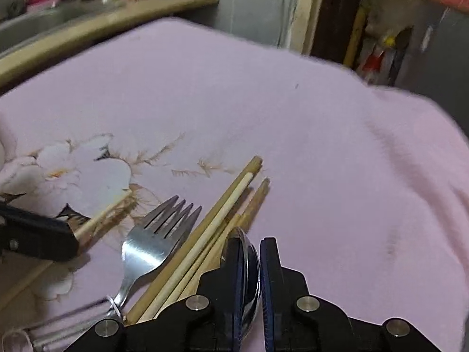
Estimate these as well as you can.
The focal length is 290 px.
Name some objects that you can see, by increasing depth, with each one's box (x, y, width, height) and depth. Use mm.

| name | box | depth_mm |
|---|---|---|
| wooden chopstick | [138, 172, 116, 150] | 157 |
| wooden chopstick | [176, 178, 94, 123] | 170 |
| wooden chopstick | [126, 156, 137, 168] | 202 |

